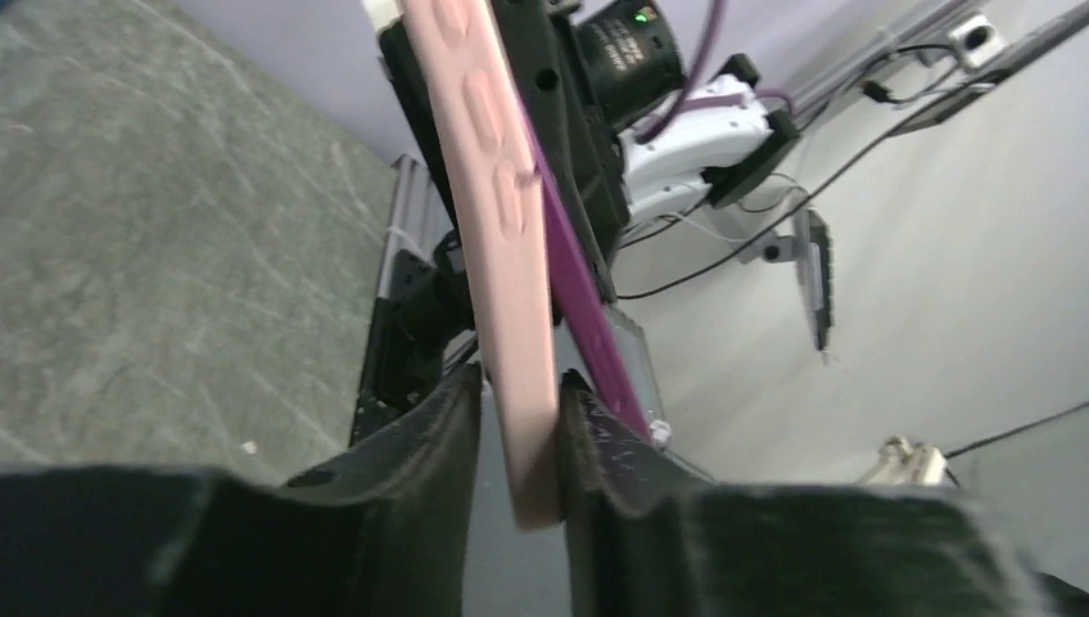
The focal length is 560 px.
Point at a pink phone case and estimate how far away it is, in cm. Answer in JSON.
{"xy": [447, 25], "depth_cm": 8.8}
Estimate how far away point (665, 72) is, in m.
0.279
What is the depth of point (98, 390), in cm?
32.4
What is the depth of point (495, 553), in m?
0.495
